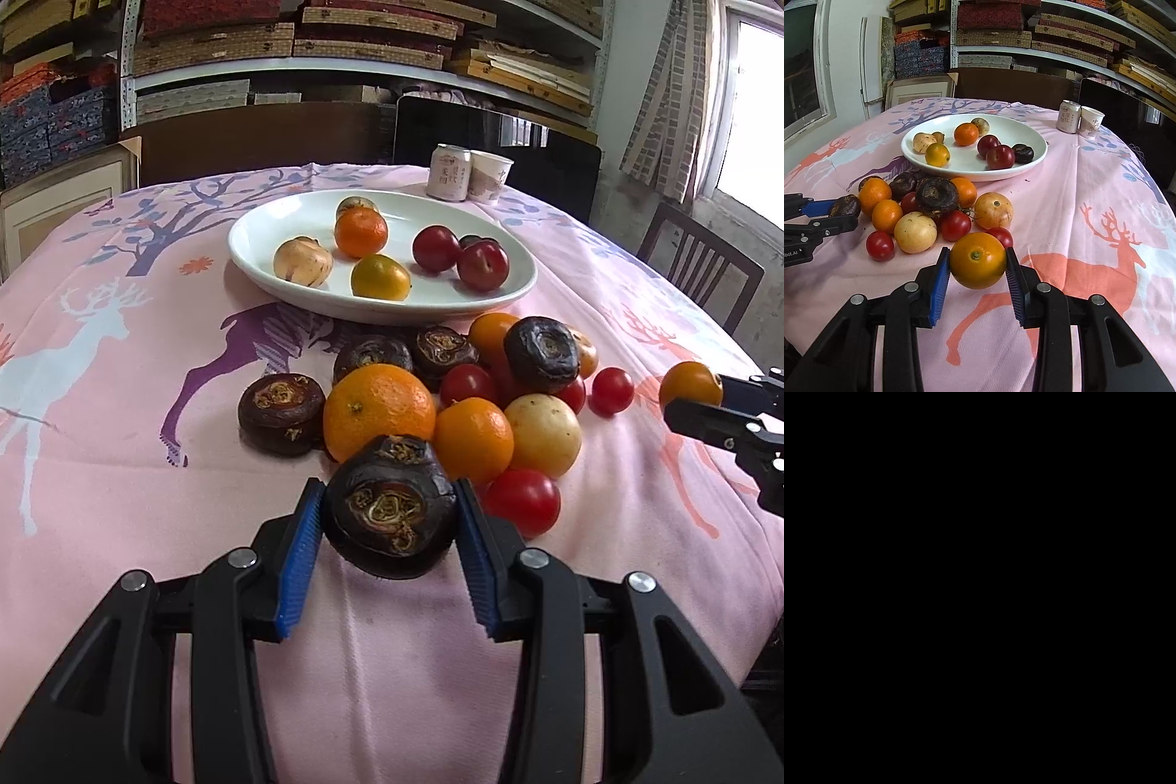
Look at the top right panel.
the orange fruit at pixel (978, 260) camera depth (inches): 3.9
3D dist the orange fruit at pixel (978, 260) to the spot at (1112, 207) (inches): 9.5
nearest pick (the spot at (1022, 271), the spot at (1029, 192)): spot at (1022, 271)
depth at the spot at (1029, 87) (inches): 42.7
